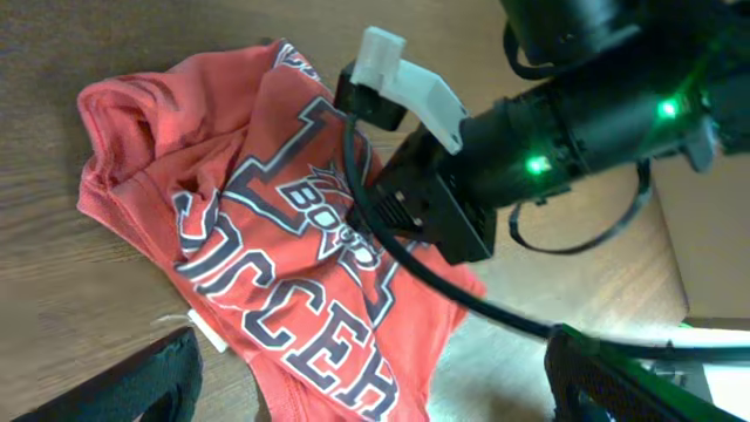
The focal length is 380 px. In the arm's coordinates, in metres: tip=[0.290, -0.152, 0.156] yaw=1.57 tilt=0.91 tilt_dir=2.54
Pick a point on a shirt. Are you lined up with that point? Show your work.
Shirt: at (264, 154)
Where the gripper would land if it went straight down: (215, 323)
Error right in the picture ≈ 0.014 m
Error up in the picture ≈ 0.102 m
Picture right, in the arm's axes = (cos(yaw), sin(yaw)) = (cos(1.57), sin(1.57)) = (0.001, 1.000)
Picture up, in the arm's axes = (-sin(yaw), cos(yaw)) = (-1.000, 0.001)
Move = error right × picture right + error up × picture up = 0.014 × (0.001, 1.000) + 0.102 × (-1.000, 0.001) = (-0.102, 0.014) m
New position = tip + move = (0.290, -0.152) + (-0.102, 0.014) = (0.188, -0.138) m
Length of the move = √((-0.102)² + 0.014²) = 0.103 m
Lined up (within 0.02 m)? 0.103 ≥ 0.02, so no
